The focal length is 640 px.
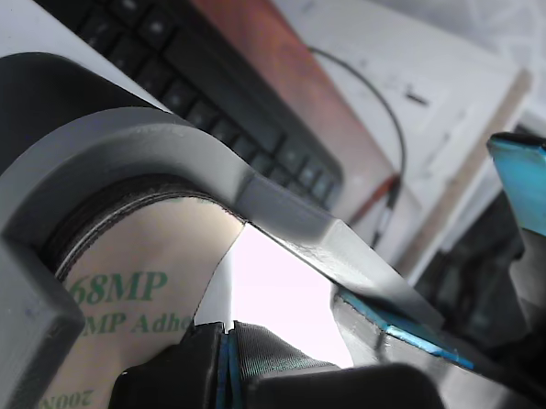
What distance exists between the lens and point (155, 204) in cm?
10.2

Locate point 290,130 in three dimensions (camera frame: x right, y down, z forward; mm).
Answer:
(20, -85, 725)

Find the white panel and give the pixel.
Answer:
(289, 302)

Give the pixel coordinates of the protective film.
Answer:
(133, 302)

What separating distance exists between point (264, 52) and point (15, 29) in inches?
20.77

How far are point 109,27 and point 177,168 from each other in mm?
391

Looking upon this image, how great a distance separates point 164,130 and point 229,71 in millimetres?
509

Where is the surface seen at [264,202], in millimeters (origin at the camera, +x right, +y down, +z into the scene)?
(-2, 0, 124)

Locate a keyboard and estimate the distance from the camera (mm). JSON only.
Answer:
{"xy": [203, 87], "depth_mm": 577}

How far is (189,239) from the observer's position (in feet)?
0.37

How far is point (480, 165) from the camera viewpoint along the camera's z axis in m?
1.96

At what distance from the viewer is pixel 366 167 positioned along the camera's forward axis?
916mm

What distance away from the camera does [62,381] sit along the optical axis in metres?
0.10

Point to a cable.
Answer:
(403, 148)

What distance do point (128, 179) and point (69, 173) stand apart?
0.49 inches

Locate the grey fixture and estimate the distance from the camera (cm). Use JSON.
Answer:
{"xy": [166, 141], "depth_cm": 10.8}

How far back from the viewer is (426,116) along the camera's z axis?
6.550ft

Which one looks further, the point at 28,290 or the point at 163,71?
the point at 163,71

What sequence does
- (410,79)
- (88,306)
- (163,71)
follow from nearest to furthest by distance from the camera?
(88,306) < (163,71) < (410,79)

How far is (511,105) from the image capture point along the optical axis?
2004 millimetres

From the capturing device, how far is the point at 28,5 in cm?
13.2

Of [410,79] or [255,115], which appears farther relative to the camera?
[410,79]
